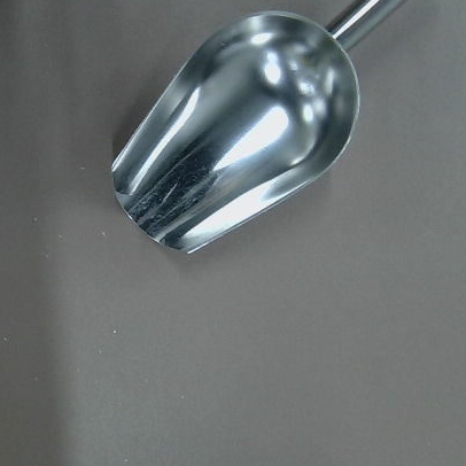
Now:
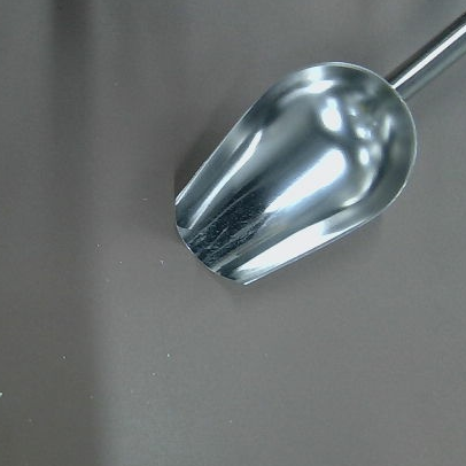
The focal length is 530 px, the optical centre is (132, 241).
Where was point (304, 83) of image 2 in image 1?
[242, 35]
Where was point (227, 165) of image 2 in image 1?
[166, 126]
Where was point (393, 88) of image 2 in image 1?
[333, 38]
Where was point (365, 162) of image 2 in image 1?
[309, 118]
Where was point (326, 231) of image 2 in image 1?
[271, 192]
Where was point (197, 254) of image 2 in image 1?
[139, 223]
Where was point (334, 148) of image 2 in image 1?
[277, 104]
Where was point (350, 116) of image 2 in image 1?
[292, 70]
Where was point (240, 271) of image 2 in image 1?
[184, 239]
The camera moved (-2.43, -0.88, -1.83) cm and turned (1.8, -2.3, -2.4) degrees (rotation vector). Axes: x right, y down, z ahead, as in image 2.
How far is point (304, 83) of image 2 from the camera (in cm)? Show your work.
Match in image 1: (242, 35)
Lens distortion: small
Corrected for the turn = (242, 35) rotated by (-1.8, 2.3, 2.4) degrees = (271, 57)
Shift in x = 271 − 304 = -33 px
Pixels from centre = 271 − 132 = 139 px
Depth = (focal length × move right − pixels from centre × move ahead) ÷ shift = (530 × (-2.43) − 139 × (-1.83)) ÷ (-33) = (-1287.9 − (-254.37)) ÷ (-33) = -1033.53 ÷ (-33) = 31.3 cm
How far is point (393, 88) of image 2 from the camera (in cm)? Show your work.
Match in image 1: (333, 38)
Lens distortion: small
Corrected for the turn = (333, 38) rotated by (-1.8, 2.3, 2.4) degrees = (363, 63)
Shift in x = 363 − 393 = -30 px
Pixels from centre = 363 − 132 = 231 px
Depth = (focal length × move right − pixels from centre × move ahead) ÷ shift = (530 × (-2.43) − 231 × (-1.83)) ÷ (-30) = (-1287.9 − (-422.73)) ÷ (-30) = -865.17 ÷ (-30) = 28.8 cm
